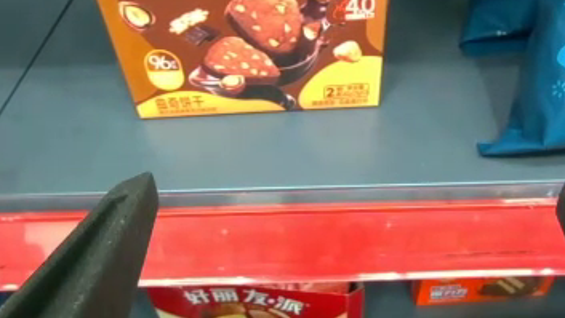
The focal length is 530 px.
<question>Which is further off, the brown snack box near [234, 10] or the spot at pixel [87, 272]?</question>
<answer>The brown snack box near [234, 10]</answer>
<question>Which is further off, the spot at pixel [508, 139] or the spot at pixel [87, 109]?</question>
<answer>The spot at pixel [87, 109]</answer>
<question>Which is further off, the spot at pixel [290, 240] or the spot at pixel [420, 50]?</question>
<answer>The spot at pixel [420, 50]</answer>
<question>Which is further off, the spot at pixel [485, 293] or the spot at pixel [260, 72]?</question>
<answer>The spot at pixel [485, 293]</answer>
